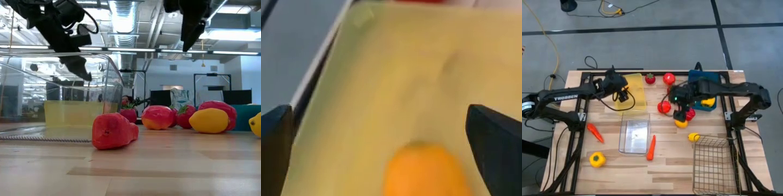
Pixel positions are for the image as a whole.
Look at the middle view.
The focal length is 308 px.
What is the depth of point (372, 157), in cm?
27.3
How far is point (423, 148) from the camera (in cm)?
21.1
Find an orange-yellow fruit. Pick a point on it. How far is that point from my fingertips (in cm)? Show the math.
Where the fingertips would meet: pixel (380, 121), depth ≈ 11.0 cm
Orange-yellow fruit: pixel (430, 187), depth ≈ 19.3 cm
Forward = object depth - fingertip depth = 19.3 - 11.0 = 8.3 cm
Right of the fingertips ≈ 4.0 cm
Down from the fingertips ≈ 5.7 cm
Total distance = √(forward² + right² + down²) = √(8.3² + 4.0² + 5.7²) = 10.8 cm
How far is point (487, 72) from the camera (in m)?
0.251
